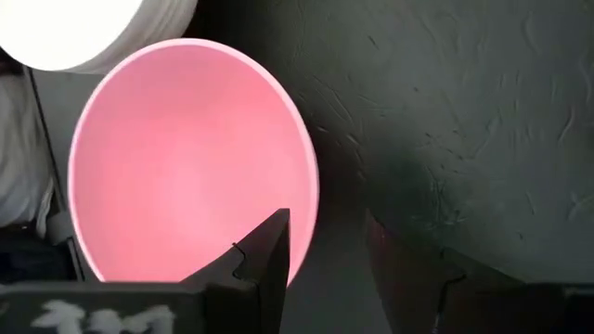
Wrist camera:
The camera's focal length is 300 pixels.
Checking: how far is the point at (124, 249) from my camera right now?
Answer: approx. 18 cm
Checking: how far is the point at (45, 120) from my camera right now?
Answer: approx. 29 cm
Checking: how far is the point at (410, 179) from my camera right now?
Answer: approx. 19 cm
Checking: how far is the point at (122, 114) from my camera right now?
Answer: approx. 18 cm
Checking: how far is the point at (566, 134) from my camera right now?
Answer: approx. 16 cm
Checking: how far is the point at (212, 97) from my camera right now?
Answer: approx. 19 cm
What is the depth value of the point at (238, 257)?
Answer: approx. 7 cm
